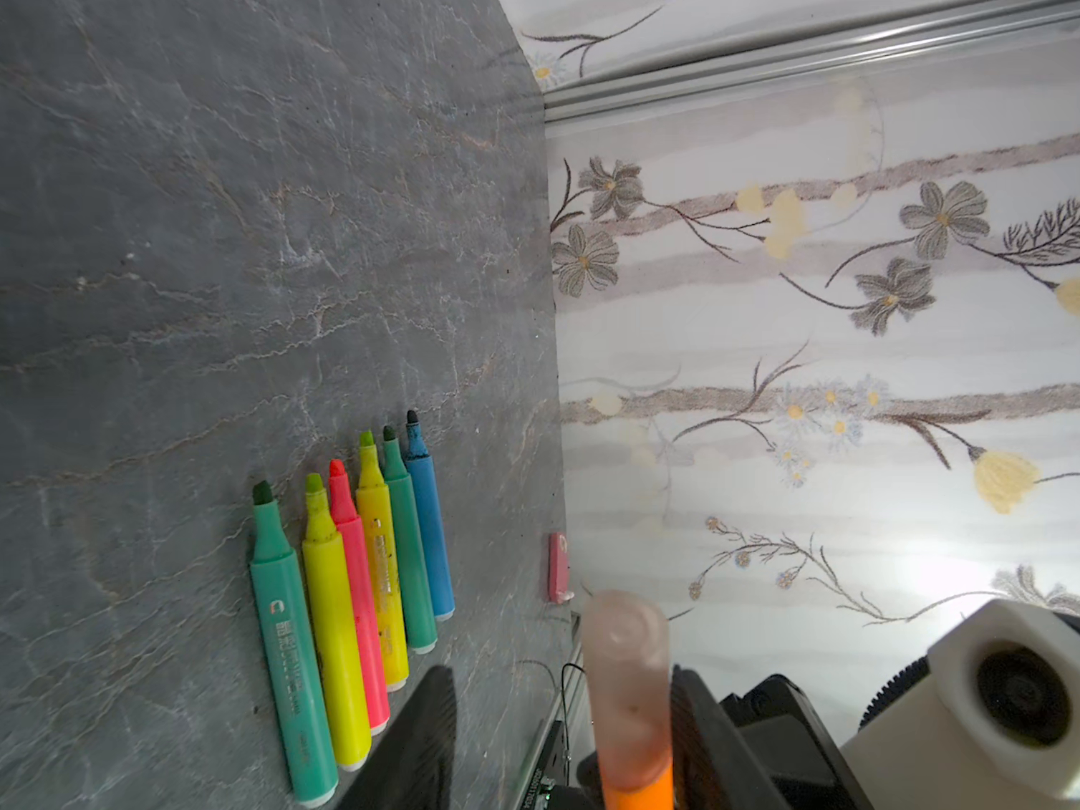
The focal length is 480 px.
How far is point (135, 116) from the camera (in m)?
0.14
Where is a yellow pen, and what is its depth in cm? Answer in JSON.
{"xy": [374, 495], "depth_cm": 23.2}
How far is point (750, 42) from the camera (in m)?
0.64
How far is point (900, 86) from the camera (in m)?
0.62
